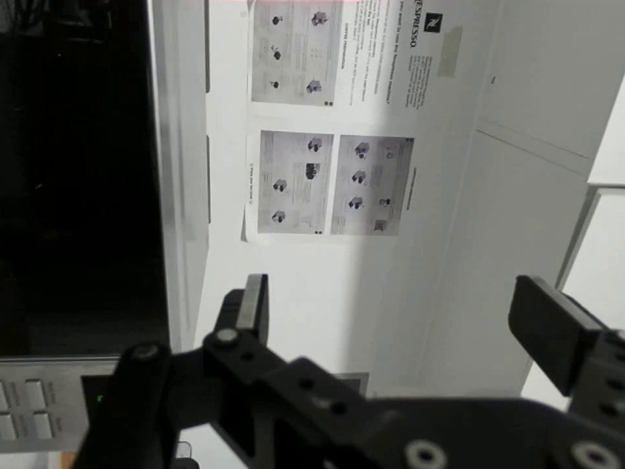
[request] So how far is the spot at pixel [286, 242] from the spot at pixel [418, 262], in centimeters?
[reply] 24.1
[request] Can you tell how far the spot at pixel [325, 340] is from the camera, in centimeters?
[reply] 90.8
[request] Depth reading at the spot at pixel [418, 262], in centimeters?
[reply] 85.1
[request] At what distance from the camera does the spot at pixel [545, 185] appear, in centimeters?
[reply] 56.1
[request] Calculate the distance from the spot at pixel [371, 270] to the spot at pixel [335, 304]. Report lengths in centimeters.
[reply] 9.4
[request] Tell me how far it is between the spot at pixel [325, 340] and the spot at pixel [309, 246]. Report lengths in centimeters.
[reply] 20.8
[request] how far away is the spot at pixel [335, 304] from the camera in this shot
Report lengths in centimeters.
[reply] 87.2
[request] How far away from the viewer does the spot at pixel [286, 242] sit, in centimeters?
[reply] 80.2
